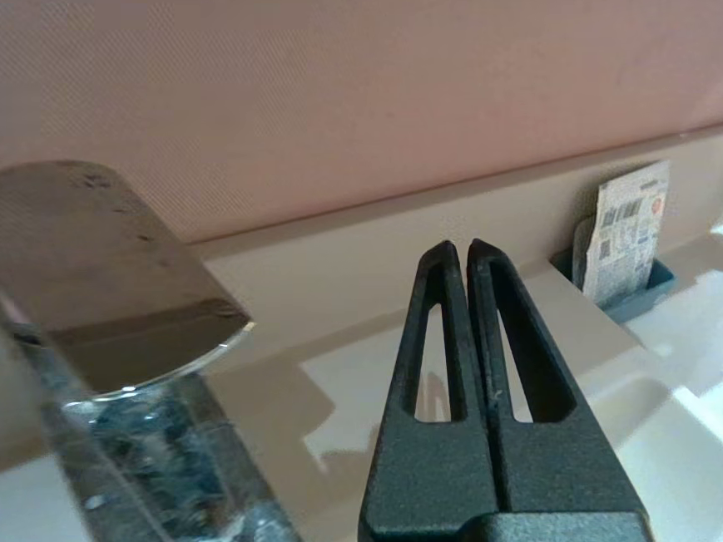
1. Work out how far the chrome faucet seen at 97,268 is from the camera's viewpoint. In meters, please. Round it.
0.12 m from the camera.
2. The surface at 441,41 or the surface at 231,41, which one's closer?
The surface at 231,41.
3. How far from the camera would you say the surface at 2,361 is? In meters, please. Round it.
0.23 m or so.
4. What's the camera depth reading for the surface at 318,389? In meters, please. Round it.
0.31 m.
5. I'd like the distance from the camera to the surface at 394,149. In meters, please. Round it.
Roughly 0.27 m.
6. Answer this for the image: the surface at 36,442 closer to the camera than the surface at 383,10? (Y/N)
N
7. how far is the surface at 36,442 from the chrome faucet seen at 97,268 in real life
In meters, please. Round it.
Looks like 0.18 m.
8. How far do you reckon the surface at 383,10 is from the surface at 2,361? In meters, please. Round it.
I'd say 0.21 m.
